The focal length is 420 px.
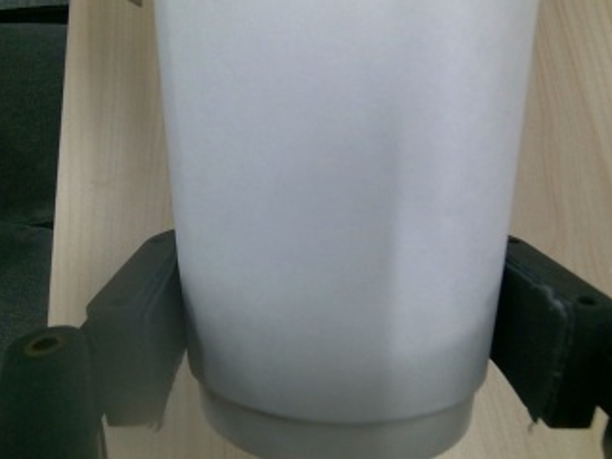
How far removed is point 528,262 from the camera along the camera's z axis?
81mm

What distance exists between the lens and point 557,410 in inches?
2.81

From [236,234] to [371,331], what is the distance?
2.6cm

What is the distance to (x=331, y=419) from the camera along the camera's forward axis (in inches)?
2.76

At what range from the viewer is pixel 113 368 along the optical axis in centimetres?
6.7

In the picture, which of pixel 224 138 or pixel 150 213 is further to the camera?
pixel 150 213

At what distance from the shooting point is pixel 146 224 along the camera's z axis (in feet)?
0.699

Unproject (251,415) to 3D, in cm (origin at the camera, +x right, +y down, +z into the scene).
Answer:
(-1.0, 3.4, 7.4)

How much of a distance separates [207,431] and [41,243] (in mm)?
224

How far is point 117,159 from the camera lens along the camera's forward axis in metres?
0.223

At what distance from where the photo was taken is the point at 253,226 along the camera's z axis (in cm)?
6.4

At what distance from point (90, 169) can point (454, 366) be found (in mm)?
214

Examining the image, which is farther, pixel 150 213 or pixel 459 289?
pixel 150 213

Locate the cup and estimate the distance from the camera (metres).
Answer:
[337, 213], 0.062 metres

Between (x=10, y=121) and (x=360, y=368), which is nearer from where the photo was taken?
(x=360, y=368)

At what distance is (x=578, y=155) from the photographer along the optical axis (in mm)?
223

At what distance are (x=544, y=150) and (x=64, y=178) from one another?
0.847 ft

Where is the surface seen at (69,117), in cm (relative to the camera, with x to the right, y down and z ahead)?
(-13.4, -6.4, 23.0)
